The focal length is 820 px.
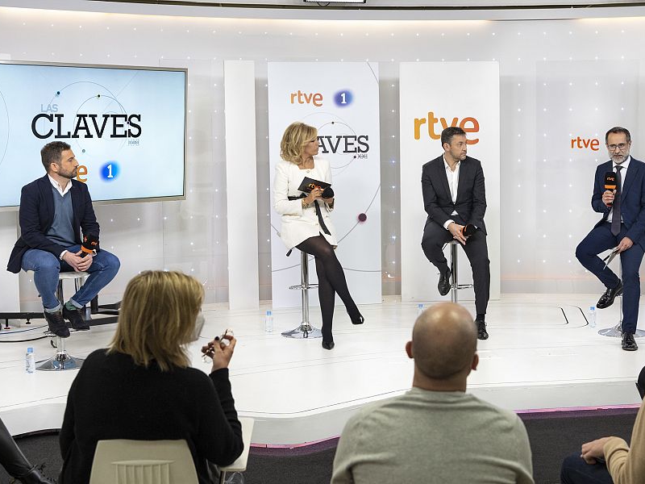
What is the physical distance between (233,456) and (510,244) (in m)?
5.54

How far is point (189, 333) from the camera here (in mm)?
2401

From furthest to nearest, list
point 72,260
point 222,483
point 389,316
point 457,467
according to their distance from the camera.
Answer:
point 389,316 > point 72,260 > point 222,483 > point 457,467

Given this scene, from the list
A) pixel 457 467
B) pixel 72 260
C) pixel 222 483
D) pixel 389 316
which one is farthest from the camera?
pixel 389 316

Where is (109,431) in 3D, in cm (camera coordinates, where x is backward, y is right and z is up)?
(-228, -59, -52)

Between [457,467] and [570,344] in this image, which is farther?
[570,344]

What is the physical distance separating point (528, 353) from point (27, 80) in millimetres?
3926

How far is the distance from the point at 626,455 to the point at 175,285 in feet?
4.57

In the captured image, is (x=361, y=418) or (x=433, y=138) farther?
(x=433, y=138)

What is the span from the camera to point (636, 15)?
6860mm

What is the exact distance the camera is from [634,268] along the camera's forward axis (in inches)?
216

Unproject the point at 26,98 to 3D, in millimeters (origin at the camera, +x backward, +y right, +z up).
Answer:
(-5871, -2100, 1020)

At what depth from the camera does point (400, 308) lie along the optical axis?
6840 mm

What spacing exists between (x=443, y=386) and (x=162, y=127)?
4.93 meters

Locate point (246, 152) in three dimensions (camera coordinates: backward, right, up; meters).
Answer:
(-6.83, -0.63, 0.74)

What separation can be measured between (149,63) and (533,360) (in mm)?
4036

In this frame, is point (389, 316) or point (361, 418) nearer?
point (361, 418)

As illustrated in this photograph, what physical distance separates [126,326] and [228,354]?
0.39 meters

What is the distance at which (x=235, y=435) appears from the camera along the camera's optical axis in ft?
7.93

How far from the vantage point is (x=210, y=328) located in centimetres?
623

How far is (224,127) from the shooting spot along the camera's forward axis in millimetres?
7112

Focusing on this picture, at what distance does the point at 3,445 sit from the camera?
317 centimetres

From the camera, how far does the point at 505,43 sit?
7379 millimetres
